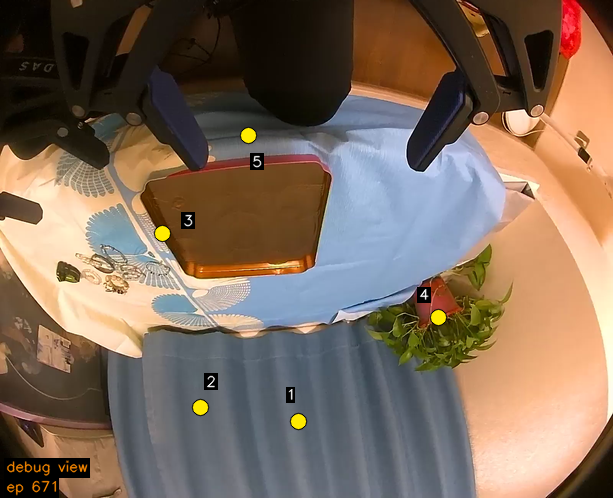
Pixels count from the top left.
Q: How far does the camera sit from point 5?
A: 25.9cm
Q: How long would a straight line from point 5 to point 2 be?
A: 75.6cm
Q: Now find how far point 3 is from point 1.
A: 66.3cm
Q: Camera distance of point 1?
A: 57.1cm
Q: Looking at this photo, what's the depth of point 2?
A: 53.6cm
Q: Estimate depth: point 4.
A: 57.2cm
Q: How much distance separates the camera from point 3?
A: 31.0cm
